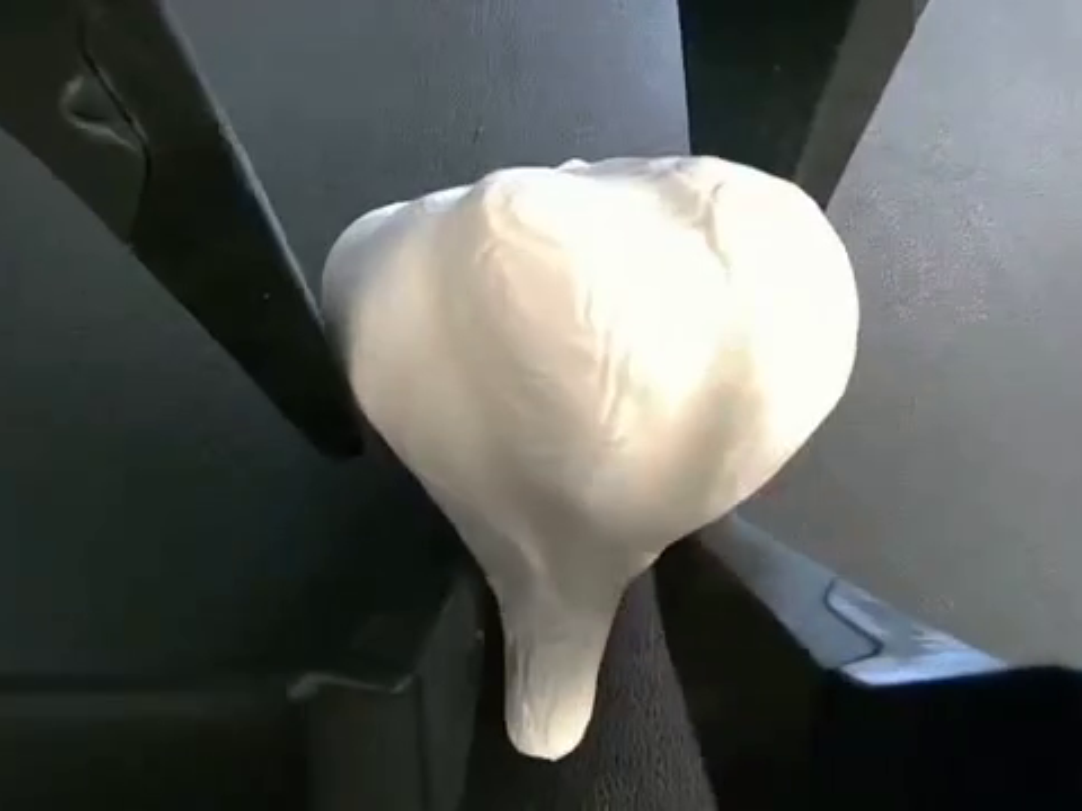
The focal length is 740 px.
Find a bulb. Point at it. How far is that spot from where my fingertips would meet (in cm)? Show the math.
Where the fingertips would meet: at (588, 527), depth ≈ 10.9 cm
Bulb: at (593, 312), depth ≈ 6.8 cm
Forward = object depth - fingertip depth = 6.8 - 10.9 = -4.1 cm
Right of the fingertips ≈ -0.3 cm
Down from the fingertips ≈ -2.7 cm
Distance = sqrt(forward^2 + right^2 + down^2) = sqrt((-4.1)^2 + (-0.3)^2 + (-2.7)^2) = 4.9 cm
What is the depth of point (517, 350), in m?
0.071
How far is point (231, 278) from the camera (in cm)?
7.1
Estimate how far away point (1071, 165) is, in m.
0.173
